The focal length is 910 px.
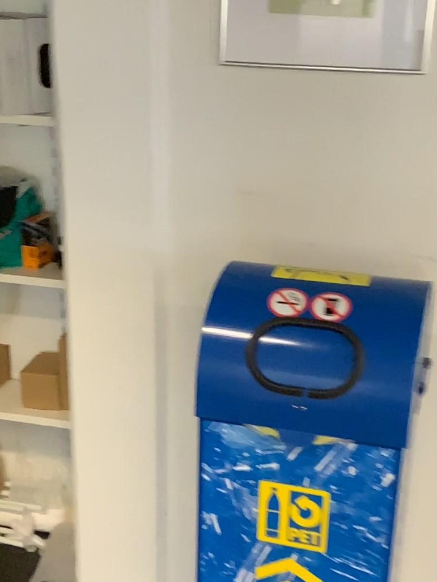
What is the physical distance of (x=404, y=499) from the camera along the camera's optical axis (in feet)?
6.77

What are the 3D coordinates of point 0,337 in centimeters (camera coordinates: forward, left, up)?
(257, 62, -13)

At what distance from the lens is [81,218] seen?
2046 mm

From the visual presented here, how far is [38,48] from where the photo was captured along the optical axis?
2253mm

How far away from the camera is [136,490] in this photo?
7.32 feet

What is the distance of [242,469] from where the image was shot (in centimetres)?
160

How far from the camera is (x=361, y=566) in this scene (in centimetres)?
160

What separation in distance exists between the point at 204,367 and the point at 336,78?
2.19ft

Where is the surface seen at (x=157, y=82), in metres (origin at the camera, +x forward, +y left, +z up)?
(1.92, 0.13, 0.43)

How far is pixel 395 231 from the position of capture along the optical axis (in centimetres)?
189

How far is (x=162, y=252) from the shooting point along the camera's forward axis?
6.67ft

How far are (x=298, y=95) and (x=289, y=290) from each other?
49 centimetres

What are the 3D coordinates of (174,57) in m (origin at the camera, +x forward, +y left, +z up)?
(1.90, 0.09, 0.48)

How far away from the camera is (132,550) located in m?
2.29

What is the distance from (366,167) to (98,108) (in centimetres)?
58
